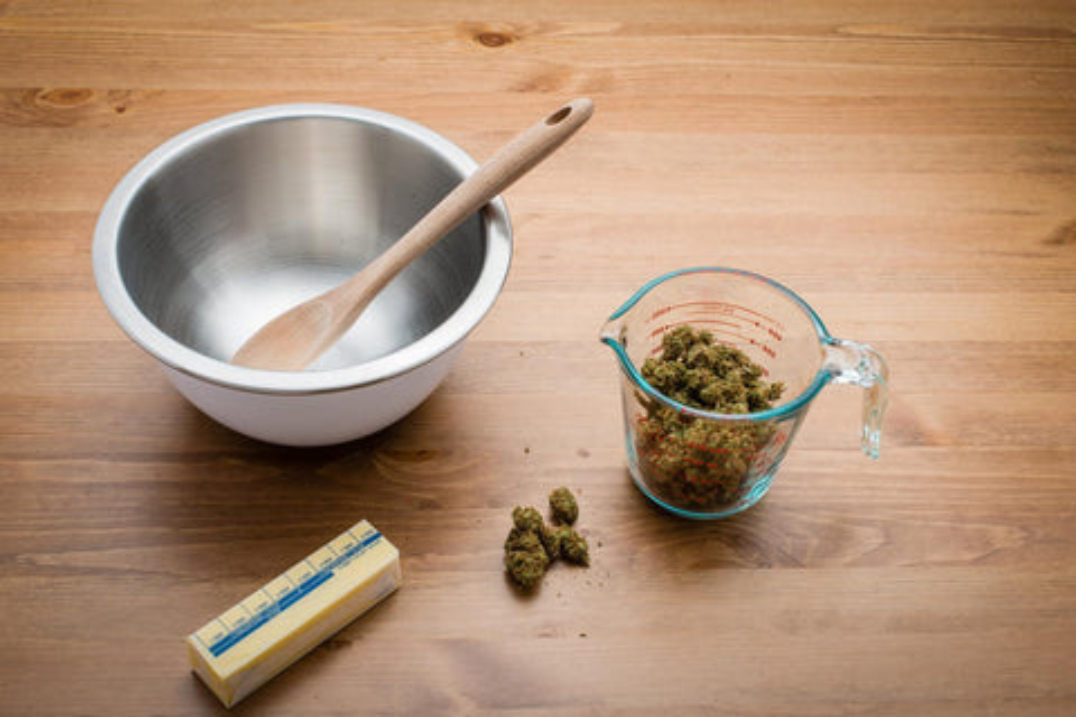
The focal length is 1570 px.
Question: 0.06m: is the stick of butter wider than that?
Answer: No

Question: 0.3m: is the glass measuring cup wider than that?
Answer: No

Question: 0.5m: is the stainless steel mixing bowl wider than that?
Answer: No

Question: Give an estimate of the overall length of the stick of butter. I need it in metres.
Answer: Approximately 0.107m

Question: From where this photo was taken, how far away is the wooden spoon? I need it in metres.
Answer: Approximately 0.804m

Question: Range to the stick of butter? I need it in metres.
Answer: Approximately 0.722m

